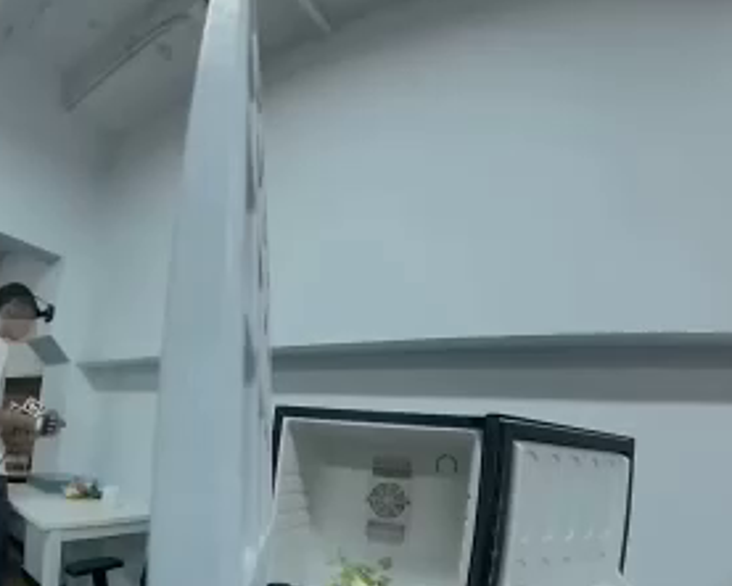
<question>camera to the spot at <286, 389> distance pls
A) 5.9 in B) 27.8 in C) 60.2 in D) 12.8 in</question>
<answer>C</answer>
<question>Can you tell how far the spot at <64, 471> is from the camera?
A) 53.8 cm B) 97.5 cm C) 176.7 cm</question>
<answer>C</answer>
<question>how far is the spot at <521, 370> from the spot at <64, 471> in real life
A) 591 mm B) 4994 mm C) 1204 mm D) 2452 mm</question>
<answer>D</answer>
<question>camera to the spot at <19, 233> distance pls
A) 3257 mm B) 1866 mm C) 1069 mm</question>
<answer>B</answer>
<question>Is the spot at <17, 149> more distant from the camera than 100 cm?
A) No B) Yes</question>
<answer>B</answer>
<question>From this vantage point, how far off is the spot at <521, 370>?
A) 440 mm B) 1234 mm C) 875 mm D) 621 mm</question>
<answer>B</answer>
